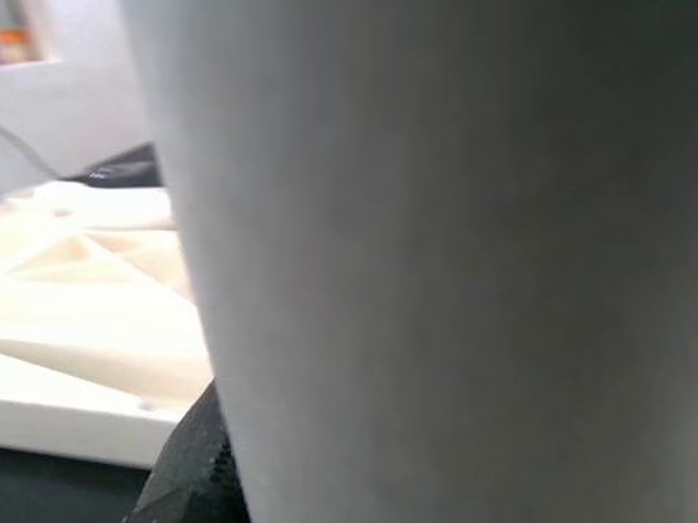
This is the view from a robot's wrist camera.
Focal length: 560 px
point (313,430) z-depth - 5.5 cm
point (684,385) distance to camera - 4.9 cm
Euclidean distance point (70,408) to point (329,170) - 24.9 cm
camera distance point (70,408) minus point (364,227) - 20.7 cm
distance from point (364,227) to point (252,103) - 1.3 cm
point (252,103) observed depth - 4.3 cm
